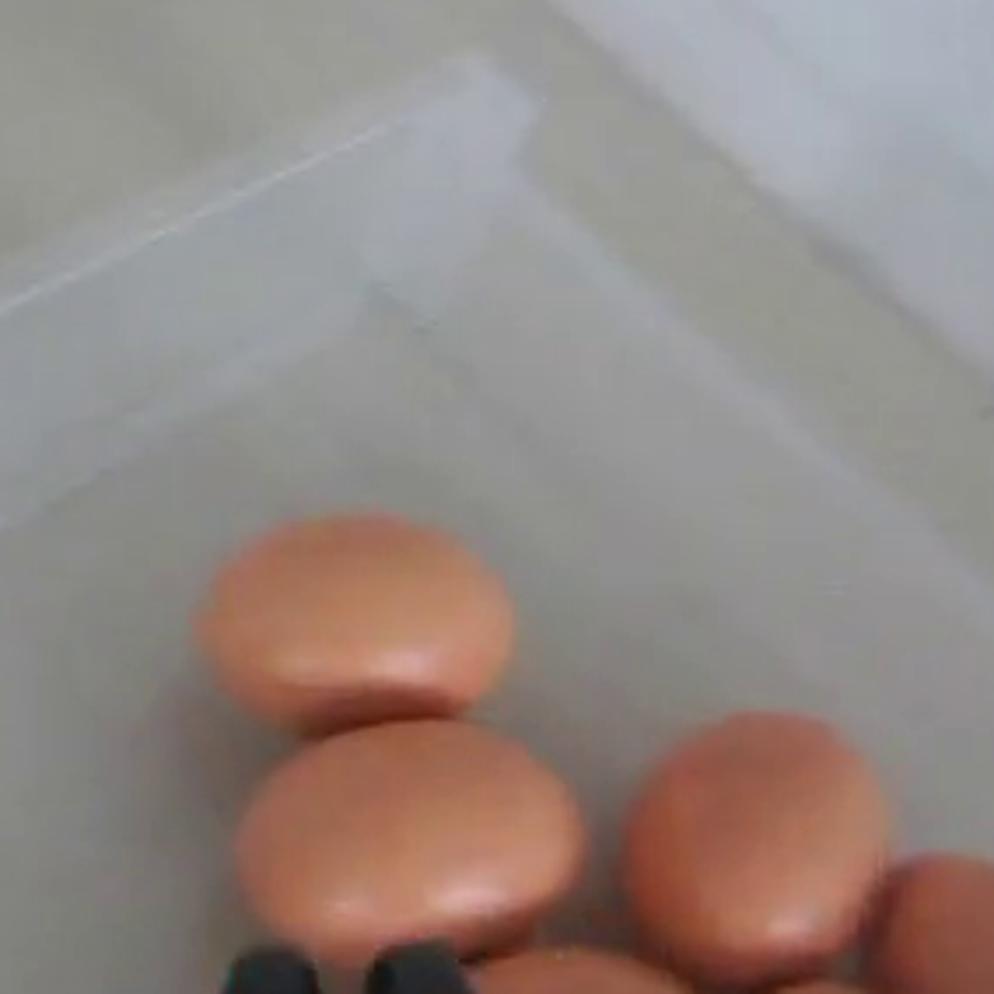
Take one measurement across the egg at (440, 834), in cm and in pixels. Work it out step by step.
True span ≈ 5.6 cm
Edge pixels: (231, 856), (579, 821)
Span in pixels = √((579 − 231)² + (856 − 821)²) = 350 px
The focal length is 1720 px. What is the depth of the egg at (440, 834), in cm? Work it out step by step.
Depth = focal length × true span / span in pixels = 1720 × 5.6 / 350 = 27.5 cm
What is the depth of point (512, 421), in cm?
38.9
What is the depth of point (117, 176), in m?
0.40
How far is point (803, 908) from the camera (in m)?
0.28
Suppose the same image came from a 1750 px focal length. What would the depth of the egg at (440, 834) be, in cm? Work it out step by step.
Depth = focal length × true span / span in pixels = 1750 × 5.6 / 350 = 28.0 cm
